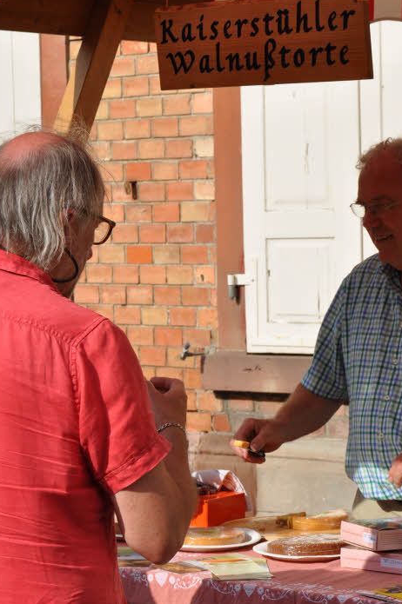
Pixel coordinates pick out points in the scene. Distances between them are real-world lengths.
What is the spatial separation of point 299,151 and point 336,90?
0.44 meters

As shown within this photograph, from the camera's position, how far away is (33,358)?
124 inches

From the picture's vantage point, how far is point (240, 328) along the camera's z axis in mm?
11211

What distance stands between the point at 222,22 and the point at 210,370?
5.17 m

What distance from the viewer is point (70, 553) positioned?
3.22 metres

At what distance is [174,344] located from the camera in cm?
1165

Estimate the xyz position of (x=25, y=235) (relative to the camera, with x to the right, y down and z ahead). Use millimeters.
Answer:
(-272, -104, 3325)

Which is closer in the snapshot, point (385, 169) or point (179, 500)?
point (179, 500)

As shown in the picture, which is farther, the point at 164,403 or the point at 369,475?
the point at 369,475

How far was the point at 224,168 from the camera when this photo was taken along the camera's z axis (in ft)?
36.6

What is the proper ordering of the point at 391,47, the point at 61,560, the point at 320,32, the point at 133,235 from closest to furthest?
the point at 61,560 < the point at 320,32 < the point at 391,47 < the point at 133,235

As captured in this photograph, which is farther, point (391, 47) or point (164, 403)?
point (391, 47)

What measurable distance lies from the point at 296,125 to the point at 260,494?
1.97 m

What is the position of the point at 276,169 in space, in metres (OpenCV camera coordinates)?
(0.38, -0.67, 10.85)

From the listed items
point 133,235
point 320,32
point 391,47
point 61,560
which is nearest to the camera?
point 61,560

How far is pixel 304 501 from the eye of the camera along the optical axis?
35.7 ft

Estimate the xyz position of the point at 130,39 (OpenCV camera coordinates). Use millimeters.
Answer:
(-253, -938, 7669)

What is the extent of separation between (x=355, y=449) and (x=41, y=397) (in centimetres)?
331

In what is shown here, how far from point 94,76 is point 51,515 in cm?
378

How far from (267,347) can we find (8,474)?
7.85 meters

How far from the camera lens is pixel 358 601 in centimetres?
480

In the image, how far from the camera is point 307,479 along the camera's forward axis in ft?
35.6

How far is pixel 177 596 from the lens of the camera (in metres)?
5.29
